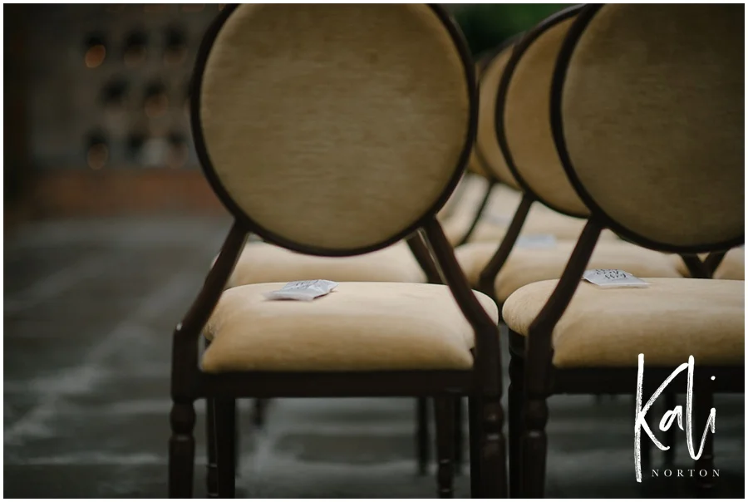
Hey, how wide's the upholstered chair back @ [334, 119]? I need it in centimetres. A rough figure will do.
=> Roughly 42 cm.
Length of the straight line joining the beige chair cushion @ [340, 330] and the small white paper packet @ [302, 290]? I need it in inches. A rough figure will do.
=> My estimate is 7 in.
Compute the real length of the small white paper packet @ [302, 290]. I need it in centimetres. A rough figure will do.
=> Maybe 12 cm.
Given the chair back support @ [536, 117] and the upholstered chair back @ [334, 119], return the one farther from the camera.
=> The chair back support lies farther out.
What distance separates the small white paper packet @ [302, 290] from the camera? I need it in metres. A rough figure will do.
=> 1.95 m, roughly.
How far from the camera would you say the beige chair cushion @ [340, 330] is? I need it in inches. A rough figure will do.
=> Approximately 71 in.
